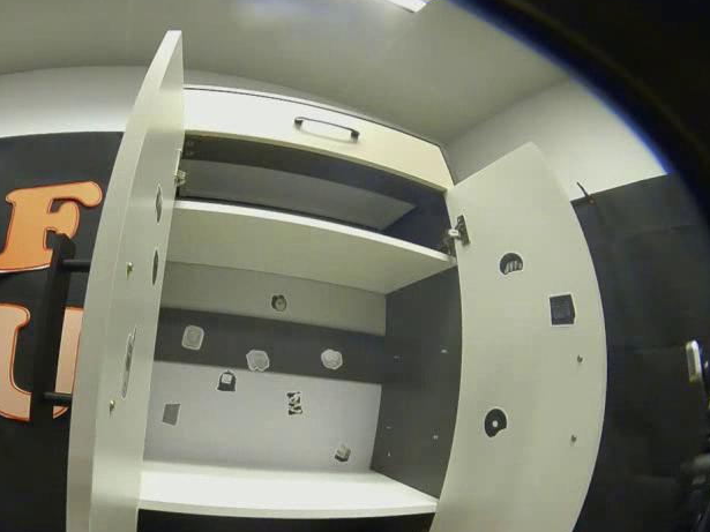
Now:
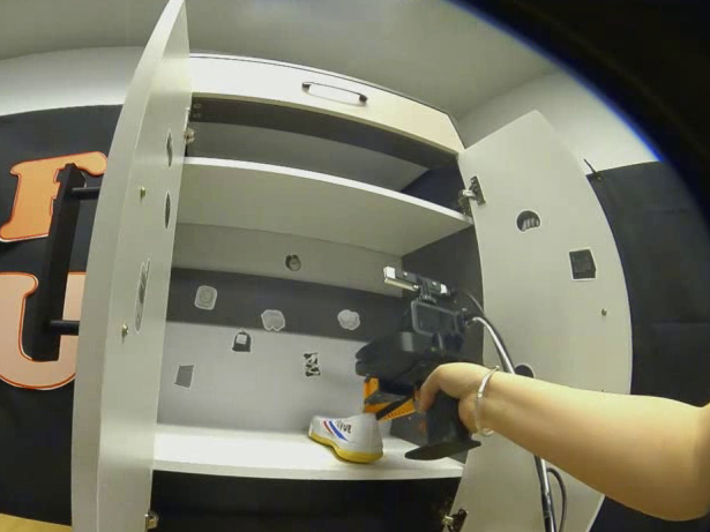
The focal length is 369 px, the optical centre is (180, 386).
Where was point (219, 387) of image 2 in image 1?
[204, 425]
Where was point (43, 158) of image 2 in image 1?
[38, 186]
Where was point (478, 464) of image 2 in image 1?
[451, 499]
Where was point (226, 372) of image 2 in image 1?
[211, 410]
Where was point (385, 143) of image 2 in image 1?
[373, 181]
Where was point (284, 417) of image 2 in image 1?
[266, 454]
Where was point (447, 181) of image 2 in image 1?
[433, 219]
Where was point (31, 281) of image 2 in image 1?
[24, 313]
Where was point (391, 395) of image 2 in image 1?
moved
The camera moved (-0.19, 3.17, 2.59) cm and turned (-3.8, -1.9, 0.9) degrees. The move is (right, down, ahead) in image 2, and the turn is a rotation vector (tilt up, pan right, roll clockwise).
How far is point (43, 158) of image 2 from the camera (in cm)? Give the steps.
Match in image 1: (38, 186)
Lens distortion: too large to triangulate
Depth ≈ 78.9 cm
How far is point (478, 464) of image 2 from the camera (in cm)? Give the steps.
Match in image 1: (451, 499)
Lens distortion: too large to triangulate
Depth ≈ 37.0 cm
